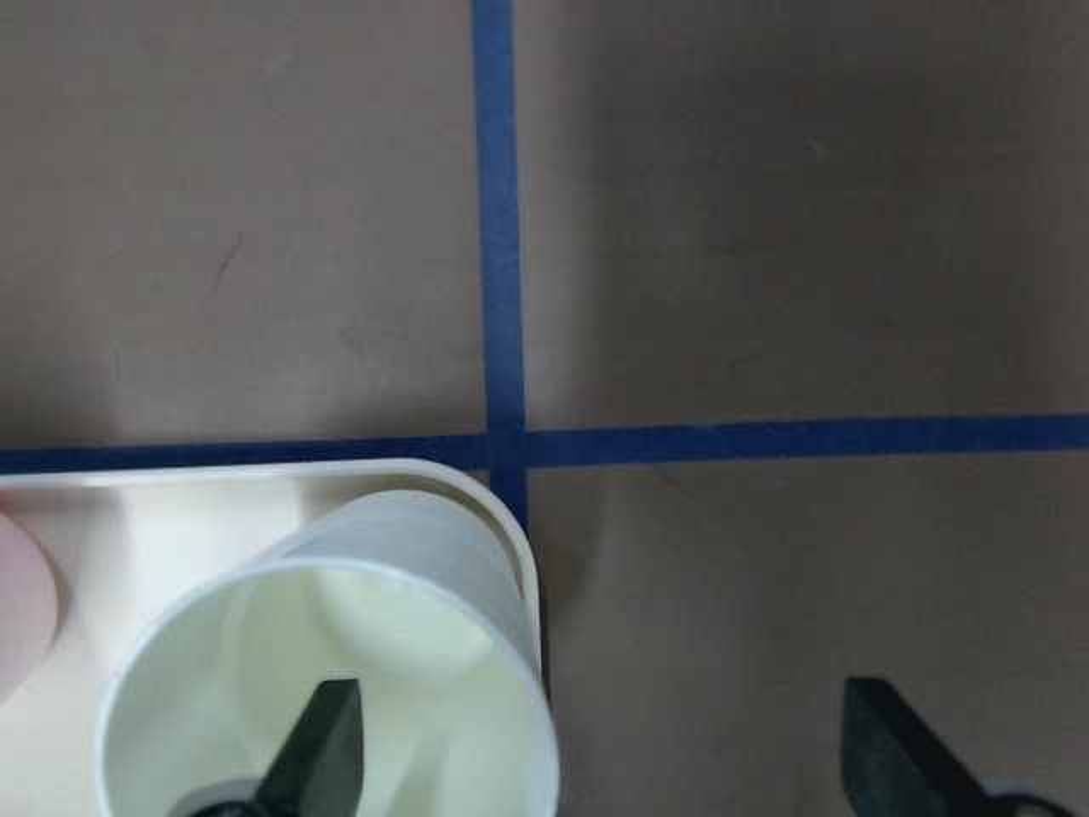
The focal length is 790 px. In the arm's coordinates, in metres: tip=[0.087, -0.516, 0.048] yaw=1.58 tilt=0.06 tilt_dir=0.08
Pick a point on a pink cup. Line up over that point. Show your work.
Pink cup: at (28, 588)
Going straight down, the gripper lands at: (594, 590)
Offset right in the image: about -0.145 m
Offset up in the image: about 0.008 m
Image right, in the arm's axes = (cos(yaw), sin(yaw)) = (cos(1.58), sin(1.58)) = (-0.009, 1.000)
Image up, in the arm's axes = (-sin(yaw), cos(yaw)) = (-1.000, -0.009)
Move = offset right * image right + offset up * image up = -0.145 * (-0.009, 1.000) + 0.008 * (-1.000, -0.009) = (-0.007, -0.145) m
Target = tip + move = (0.087, -0.516) + (-0.007, -0.145) = (0.080, -0.661) m
Distance to move = sqrt((-0.007)^2 + (-0.145)^2) = 0.145 m
Lined up before moving (within 0.02 m)? 0.145 >= 0.02, so no
